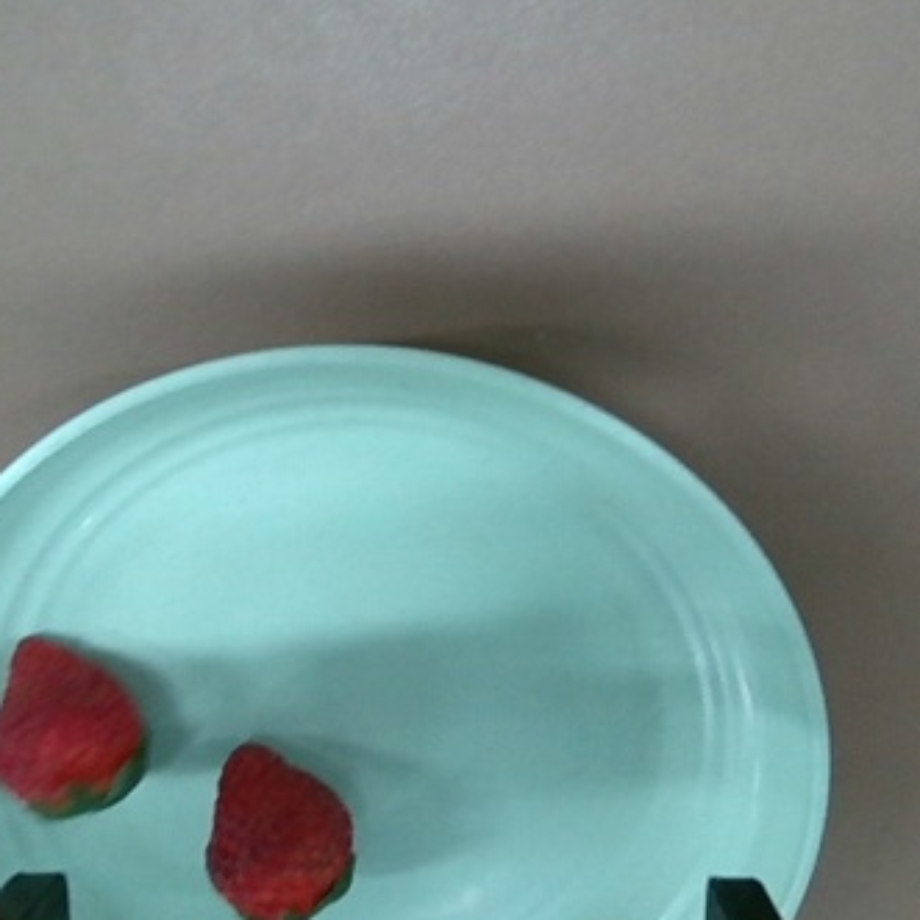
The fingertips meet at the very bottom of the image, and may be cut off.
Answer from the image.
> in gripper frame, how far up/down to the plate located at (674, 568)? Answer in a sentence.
The up/down offset of the plate located at (674, 568) from the tool axis, in gripper coordinates, is 40 mm up.
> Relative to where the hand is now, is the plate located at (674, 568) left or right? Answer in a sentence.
To line up with the plate located at (674, 568), the gripper must shift right.
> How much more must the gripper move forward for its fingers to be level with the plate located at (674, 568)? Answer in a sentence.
The forward offset of the plate located at (674, 568) from the gripper's fingertips along the approach axis is 69 mm.
